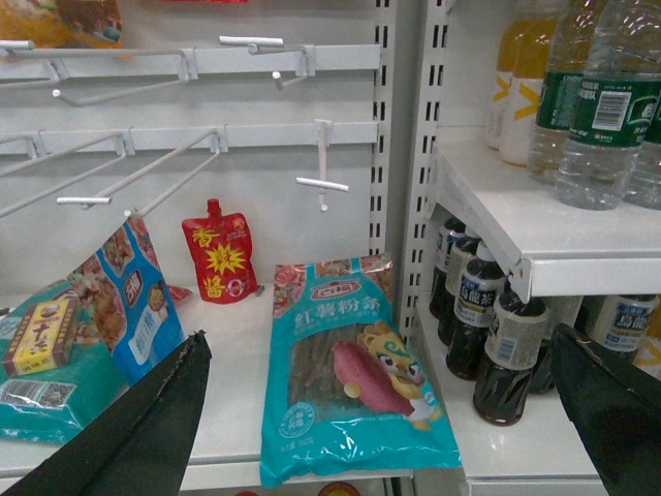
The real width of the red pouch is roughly 3.8in.
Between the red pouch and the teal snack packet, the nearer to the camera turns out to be the teal snack packet.
